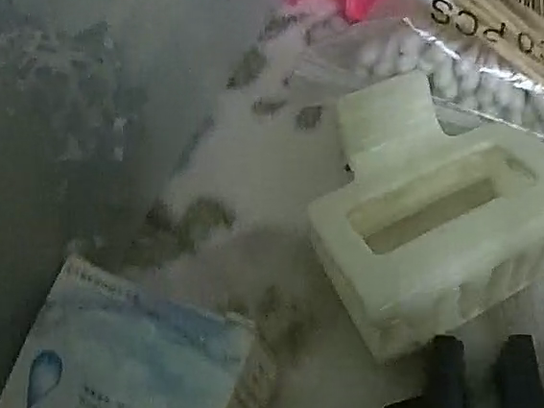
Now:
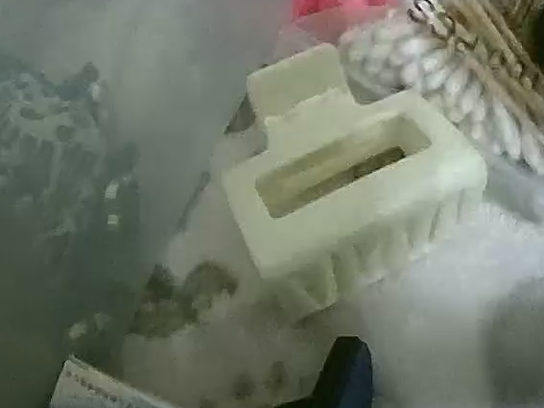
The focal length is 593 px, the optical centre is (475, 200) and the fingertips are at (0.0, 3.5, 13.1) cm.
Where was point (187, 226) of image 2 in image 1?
[188, 165]
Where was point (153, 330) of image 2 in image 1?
[149, 261]
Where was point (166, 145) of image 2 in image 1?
[171, 92]
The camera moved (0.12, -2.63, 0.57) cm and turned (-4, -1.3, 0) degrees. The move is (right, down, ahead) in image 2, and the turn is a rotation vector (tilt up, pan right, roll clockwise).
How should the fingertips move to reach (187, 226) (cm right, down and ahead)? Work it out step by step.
Match in image 1: (188, 165)
Lens distortion: noticeable, but triangulation still works here
Corrected for the turn = (188, 165) rotated by (4, 1.3, 0) degrees = (203, 124)
Parallax in y = 124 - 226 = -102 px
Pixels from centre = 124 - 200 = -76 px
Depth = (focal length * move down - pixels from centre * move ahead) / parallax = (593 * (-2.63) - (-76) * 0.57) / (-102) = (-1559.59 - (-43.32)) / (-102) = -1516.27 / (-102) = 14.9 cm
Right of the camera ~ -7.9 cm
Down from the camera ~ 0.7 cm
Offset = (right, down, depth) - fingertips = (-7.9, 0.7, 14.9) - (0.0, 3.5, 13.1) = (-7.9, -2.8, 1.8) cm
Between the fingers? no
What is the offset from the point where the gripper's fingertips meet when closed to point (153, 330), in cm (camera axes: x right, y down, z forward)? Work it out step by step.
Match in image 1: (149, 261)
Lens distortion: too large to triangulate
Estimated depth ~ 12.8 cm
Right of the camera ~ -7.9 cm
Down from the camera ~ 3.2 cm
Offset = (right, down, depth) - fingertips = (-7.9, 3.2, 12.8) - (0.0, 3.5, 13.1) = (-7.9, -0.3, -0.3) cm
Between the fingers? no
